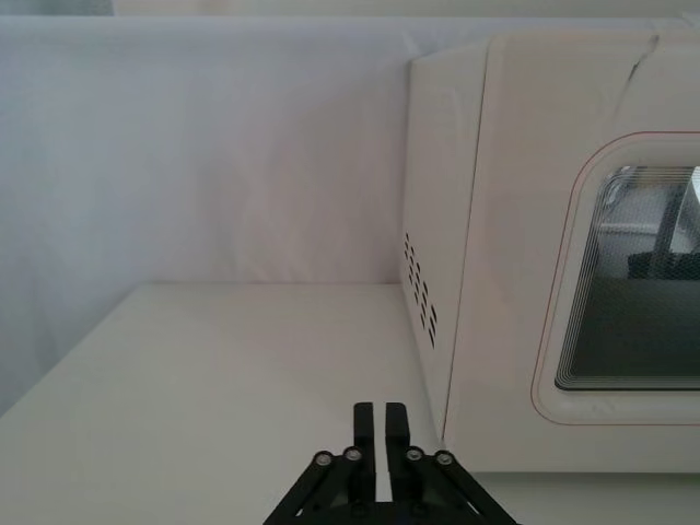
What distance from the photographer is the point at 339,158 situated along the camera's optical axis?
1.577ft

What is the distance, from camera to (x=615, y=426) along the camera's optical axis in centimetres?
24.3

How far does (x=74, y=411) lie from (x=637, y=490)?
16.02 inches

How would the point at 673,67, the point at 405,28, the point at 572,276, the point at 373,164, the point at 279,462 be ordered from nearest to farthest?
the point at 673,67 < the point at 572,276 < the point at 279,462 < the point at 405,28 < the point at 373,164

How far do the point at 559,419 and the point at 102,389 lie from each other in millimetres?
344

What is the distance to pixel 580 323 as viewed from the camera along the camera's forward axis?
0.225 m

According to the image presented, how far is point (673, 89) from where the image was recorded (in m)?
0.174

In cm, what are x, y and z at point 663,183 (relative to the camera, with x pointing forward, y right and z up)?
(19.5, 14.1, 3.6)

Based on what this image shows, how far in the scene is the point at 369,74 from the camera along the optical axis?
0.446 m

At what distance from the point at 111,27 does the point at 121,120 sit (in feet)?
0.294

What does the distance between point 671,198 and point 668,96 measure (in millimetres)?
49

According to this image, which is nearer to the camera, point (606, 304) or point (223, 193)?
point (606, 304)

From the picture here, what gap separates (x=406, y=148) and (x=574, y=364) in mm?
301

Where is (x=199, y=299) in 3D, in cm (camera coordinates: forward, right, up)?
(49.8, -17.7, -4.2)

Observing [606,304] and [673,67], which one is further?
[606,304]

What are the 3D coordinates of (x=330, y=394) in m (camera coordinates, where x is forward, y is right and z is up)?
(0.361, -0.019, -0.109)

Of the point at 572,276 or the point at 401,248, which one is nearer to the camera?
the point at 572,276

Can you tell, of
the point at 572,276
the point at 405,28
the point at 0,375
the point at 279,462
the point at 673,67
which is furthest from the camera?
the point at 0,375

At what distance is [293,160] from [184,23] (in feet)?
0.560

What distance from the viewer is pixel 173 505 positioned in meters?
0.267

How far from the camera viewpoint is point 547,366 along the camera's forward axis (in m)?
0.231

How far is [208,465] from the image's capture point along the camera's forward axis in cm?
29.4

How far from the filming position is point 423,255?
0.352 metres
